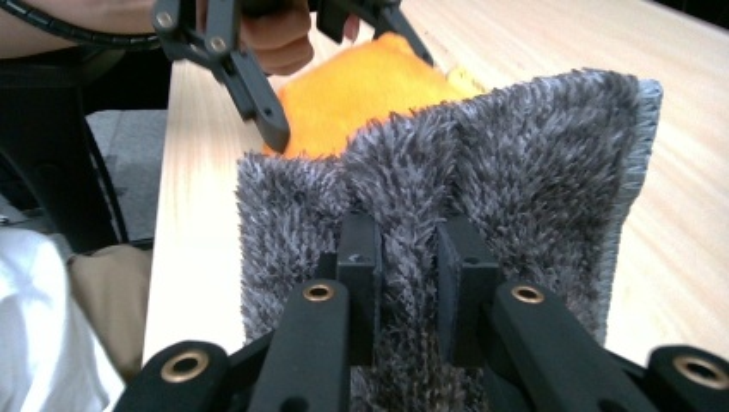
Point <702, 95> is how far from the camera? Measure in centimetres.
about 33.2 centimetres
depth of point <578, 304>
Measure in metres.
about 0.104 metres
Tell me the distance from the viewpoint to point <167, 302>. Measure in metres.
about 0.204 metres
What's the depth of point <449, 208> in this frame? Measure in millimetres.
about 89 millimetres
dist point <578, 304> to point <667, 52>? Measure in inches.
about 17.0 inches
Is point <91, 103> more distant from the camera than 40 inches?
yep
